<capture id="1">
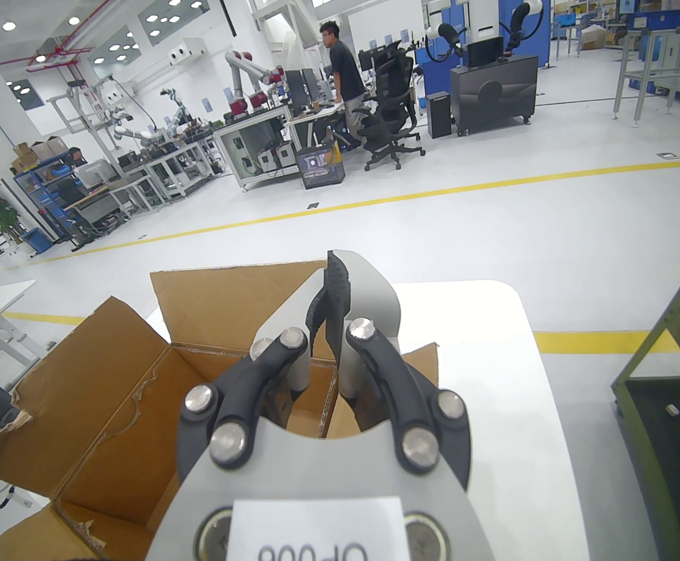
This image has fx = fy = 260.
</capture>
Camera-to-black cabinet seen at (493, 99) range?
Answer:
The black cabinet seen at (493, 99) is at a depth of 2.64 m.
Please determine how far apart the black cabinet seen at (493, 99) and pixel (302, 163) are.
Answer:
A straight line from the black cabinet seen at (493, 99) to pixel (302, 163) would be 2.24 m long.
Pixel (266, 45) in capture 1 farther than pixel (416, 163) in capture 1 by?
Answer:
Measured from the camera, pixel (266, 45) in capture 1 sits behind pixel (416, 163) in capture 1 by 2.18 m.
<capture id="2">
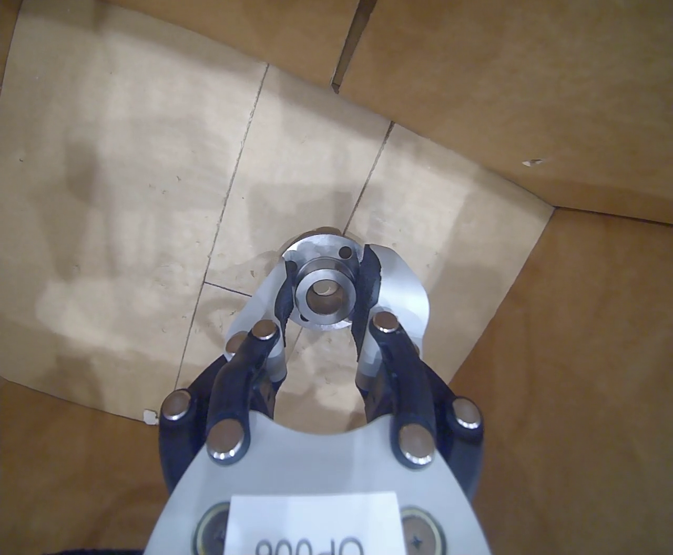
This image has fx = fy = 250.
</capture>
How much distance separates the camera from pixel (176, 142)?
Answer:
The range from the camera to pixel (176, 142) is 0.11 m.
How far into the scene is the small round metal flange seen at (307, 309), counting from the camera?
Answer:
The camera's distance to the small round metal flange seen at (307, 309) comes out to 0.12 m.
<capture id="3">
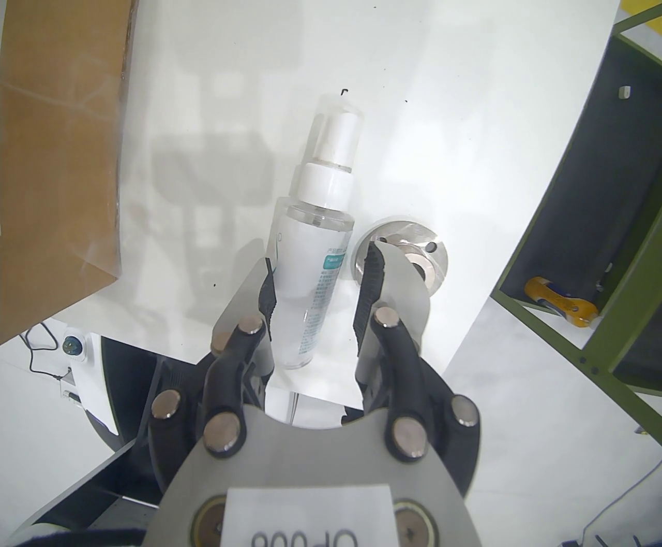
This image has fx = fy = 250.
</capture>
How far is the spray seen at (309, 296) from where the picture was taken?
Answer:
The distance from the camera to the spray seen at (309, 296) is 0.14 m.
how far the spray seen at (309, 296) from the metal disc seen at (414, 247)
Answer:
The spray seen at (309, 296) and the metal disc seen at (414, 247) are 0.07 m apart.
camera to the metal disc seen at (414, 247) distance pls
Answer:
The distance from the camera to the metal disc seen at (414, 247) is 0.15 m.
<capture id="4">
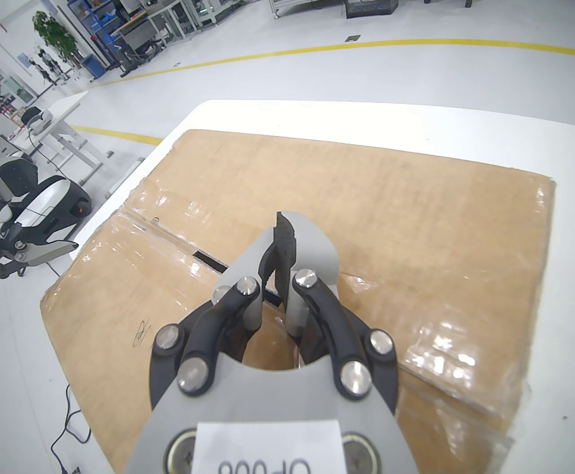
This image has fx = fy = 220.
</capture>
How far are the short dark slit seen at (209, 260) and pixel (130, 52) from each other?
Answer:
Going straight from the short dark slit seen at (209, 260) to pixel (130, 52) covers 5.68 m.
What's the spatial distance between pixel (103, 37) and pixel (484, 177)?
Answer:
From pixel (103, 37) to pixel (484, 177) it is 6.07 m.
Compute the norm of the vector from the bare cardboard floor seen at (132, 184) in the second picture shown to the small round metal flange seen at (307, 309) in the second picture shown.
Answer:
From the bare cardboard floor seen at (132, 184) in the second picture shown to the small round metal flange seen at (307, 309) in the second picture shown it is 0.10 m.
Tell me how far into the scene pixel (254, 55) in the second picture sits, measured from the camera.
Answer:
The distance from the camera to pixel (254, 55) in the second picture is 0.10 m.
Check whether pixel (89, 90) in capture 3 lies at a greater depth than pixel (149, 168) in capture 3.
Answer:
No.
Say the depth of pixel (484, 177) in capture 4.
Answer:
The range from the camera to pixel (484, 177) in capture 4 is 0.11 m.
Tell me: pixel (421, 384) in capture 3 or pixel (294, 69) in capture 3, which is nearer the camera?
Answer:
In the comparison between pixel (421, 384) in capture 3 and pixel (294, 69) in capture 3, the closer to the camera is pixel (421, 384) in capture 3.
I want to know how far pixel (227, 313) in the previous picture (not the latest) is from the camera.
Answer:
Relative to the camera, pixel (227, 313) in the previous picture (not the latest) sits at a depth of 0.10 m.
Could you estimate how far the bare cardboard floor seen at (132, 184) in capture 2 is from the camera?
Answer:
Seen from the camera, the bare cardboard floor seen at (132, 184) in capture 2 lies at a depth of 0.12 m.
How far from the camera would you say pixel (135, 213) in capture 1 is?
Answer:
From the lens, pixel (135, 213) in capture 1 is about 4.72 m away.
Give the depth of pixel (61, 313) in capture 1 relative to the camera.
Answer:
Pixel (61, 313) in capture 1 has a depth from the camera of 2.47 m.
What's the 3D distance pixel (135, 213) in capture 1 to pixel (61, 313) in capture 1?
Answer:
Pixel (61, 313) in capture 1 lies at a distance from pixel (135, 213) in capture 1 of about 2.87 m.
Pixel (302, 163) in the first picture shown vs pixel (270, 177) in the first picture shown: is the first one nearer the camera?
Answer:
Yes.
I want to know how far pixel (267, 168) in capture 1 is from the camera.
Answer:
From where the picture was taken, pixel (267, 168) in capture 1 is about 3.48 m away.
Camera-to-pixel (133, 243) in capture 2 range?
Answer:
Along the camera's viewing axis, pixel (133, 243) in capture 2 is 0.13 m out.
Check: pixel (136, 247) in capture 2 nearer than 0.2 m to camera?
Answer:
Yes.
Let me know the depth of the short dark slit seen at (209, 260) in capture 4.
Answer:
From the lens, the short dark slit seen at (209, 260) in capture 4 is about 0.14 m away.
